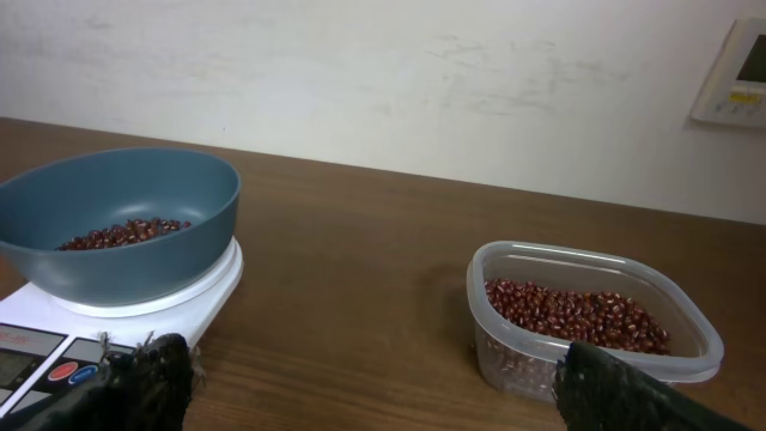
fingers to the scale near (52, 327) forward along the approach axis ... 14cm
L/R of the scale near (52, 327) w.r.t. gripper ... left
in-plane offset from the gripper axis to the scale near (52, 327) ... left 24cm, then down 12cm
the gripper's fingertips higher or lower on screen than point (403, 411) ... higher
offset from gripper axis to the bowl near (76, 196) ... left 27cm, then down 5cm
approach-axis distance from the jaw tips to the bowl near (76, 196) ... 24cm
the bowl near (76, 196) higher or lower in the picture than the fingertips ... higher
